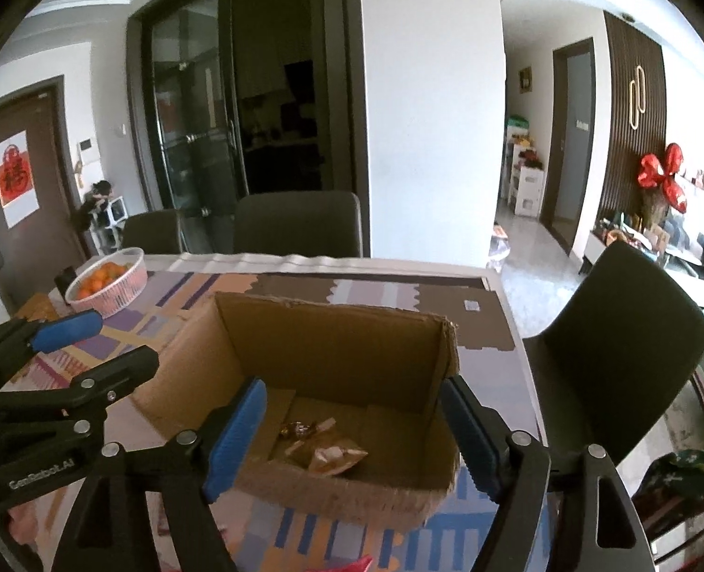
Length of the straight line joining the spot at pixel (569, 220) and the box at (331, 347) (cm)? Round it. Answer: 336
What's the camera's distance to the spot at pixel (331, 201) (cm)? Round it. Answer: 73
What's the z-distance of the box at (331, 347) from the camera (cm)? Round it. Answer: 27
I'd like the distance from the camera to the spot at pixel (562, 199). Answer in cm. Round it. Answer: 255
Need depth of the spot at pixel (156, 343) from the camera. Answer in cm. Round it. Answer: 43
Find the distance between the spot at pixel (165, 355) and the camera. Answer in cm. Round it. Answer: 20
